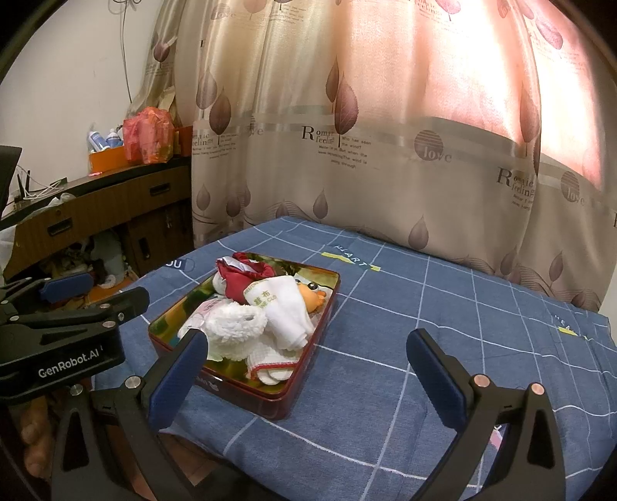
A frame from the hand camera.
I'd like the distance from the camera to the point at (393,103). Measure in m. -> 0.429 m
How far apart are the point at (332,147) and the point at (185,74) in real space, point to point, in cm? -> 79.8 cm
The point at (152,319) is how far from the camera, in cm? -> 29.3 cm
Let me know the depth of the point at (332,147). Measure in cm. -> 56.9 cm
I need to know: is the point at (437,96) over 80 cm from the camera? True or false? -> False
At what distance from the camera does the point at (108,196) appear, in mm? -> 558 mm
